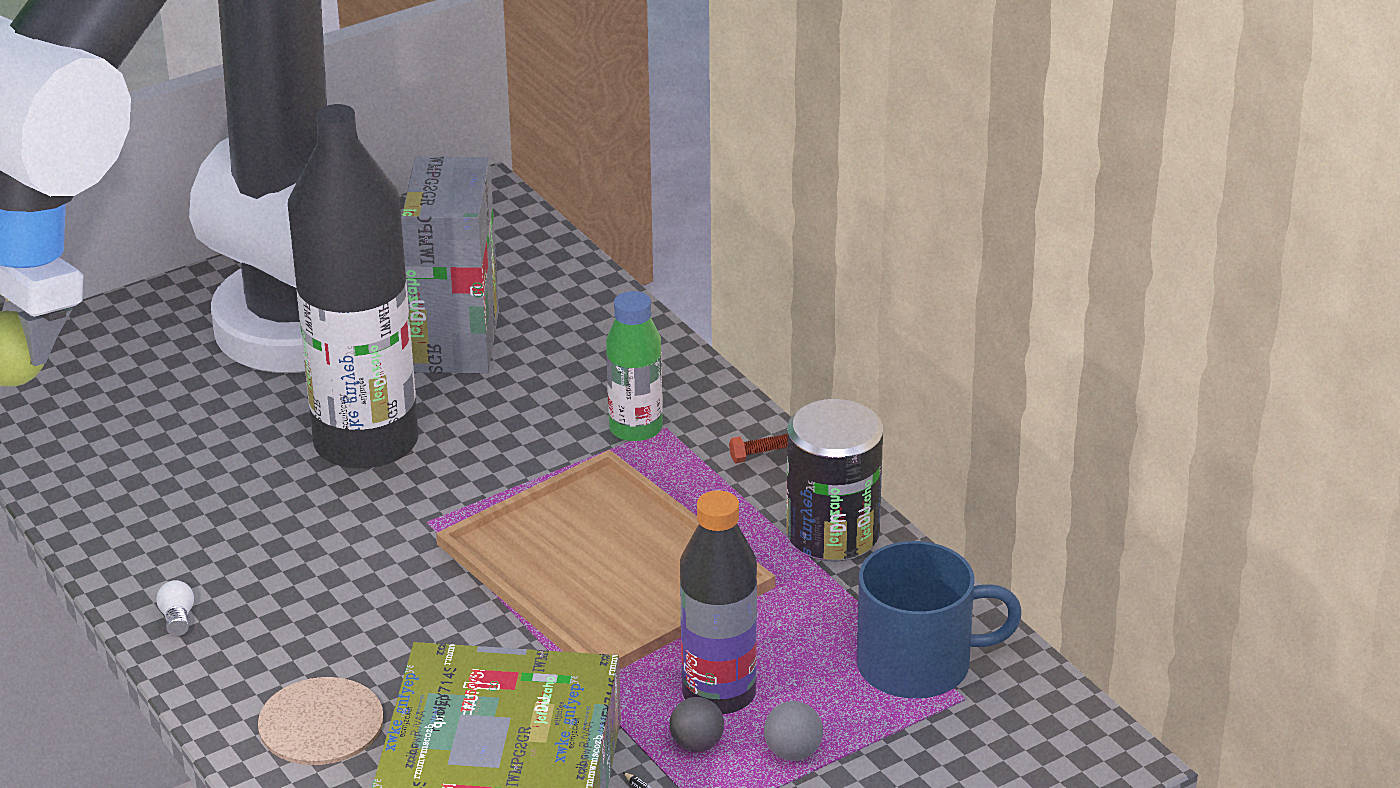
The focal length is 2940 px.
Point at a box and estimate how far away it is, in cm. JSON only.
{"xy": [450, 264], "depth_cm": 246.3}
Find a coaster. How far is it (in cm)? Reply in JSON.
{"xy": [320, 721], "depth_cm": 216.4}
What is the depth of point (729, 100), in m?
2.914
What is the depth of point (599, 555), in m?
2.318
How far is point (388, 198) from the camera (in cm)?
230.5
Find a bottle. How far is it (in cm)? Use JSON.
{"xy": [634, 369], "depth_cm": 240.2}
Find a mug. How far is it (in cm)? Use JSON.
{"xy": [921, 619], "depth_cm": 213.7}
